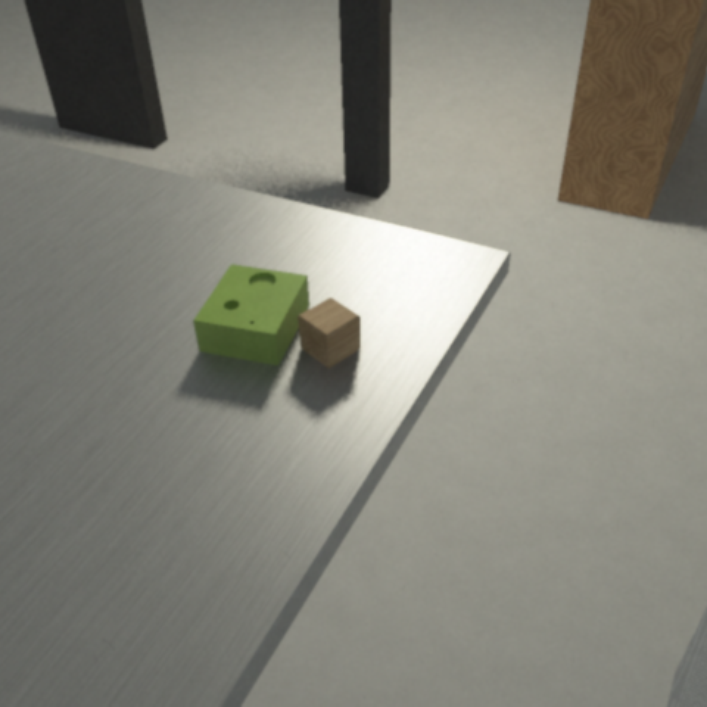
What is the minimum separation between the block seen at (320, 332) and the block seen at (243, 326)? 0.5 inches
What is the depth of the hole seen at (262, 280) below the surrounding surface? 0.2 inches
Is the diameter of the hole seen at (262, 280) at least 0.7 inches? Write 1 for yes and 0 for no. 1
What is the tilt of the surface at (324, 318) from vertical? 90°
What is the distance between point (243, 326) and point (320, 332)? 2.9 inches
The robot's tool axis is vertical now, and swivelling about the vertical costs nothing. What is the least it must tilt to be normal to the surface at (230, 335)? 89°
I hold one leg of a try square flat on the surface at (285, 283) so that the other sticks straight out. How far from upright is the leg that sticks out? 1°
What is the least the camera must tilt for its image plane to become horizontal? 49°
